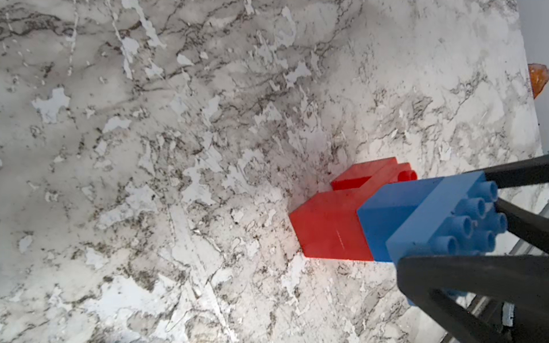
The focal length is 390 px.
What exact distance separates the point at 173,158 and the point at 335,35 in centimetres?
16.8

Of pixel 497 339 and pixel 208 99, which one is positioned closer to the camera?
pixel 497 339

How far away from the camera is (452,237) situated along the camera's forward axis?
14.0 centimetres

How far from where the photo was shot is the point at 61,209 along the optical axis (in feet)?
0.566

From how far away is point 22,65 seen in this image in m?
0.170

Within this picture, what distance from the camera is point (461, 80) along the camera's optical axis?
44.1 cm

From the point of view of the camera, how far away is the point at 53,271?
0.168 metres

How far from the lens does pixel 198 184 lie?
21.8 centimetres

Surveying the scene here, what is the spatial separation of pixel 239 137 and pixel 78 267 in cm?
11.2

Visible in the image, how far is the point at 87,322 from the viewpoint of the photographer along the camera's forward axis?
0.173m

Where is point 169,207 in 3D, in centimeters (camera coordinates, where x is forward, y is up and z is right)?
(20.5, -1.9, -5.7)

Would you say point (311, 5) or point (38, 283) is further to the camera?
point (311, 5)

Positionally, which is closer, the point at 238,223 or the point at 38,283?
the point at 38,283

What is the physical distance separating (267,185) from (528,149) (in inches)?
19.26

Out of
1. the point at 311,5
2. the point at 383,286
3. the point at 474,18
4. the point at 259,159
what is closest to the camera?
the point at 259,159

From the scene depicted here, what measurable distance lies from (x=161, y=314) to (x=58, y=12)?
0.144m

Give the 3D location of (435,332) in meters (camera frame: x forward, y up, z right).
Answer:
(0.360, -0.146, 0.154)

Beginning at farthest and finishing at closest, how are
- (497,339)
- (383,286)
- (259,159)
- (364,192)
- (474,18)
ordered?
1. (474,18)
2. (383,286)
3. (259,159)
4. (364,192)
5. (497,339)

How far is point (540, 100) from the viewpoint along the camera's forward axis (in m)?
0.671

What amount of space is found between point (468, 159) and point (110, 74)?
385 mm

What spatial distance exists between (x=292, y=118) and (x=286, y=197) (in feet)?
0.169

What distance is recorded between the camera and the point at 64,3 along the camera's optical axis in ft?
0.605

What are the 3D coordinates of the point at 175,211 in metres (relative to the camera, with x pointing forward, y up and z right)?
(0.208, -0.021, -0.054)
